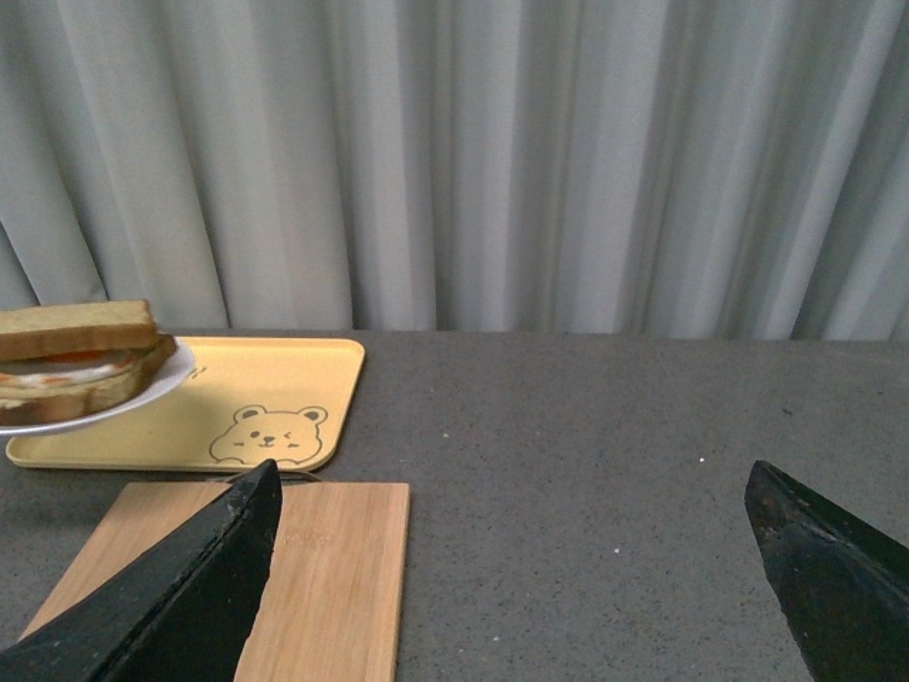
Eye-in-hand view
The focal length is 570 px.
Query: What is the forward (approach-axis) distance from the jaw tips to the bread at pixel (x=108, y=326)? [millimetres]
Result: roughly 301 mm
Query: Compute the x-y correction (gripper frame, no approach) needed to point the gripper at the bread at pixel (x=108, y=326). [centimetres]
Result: 27.3 cm left, 13.0 cm down
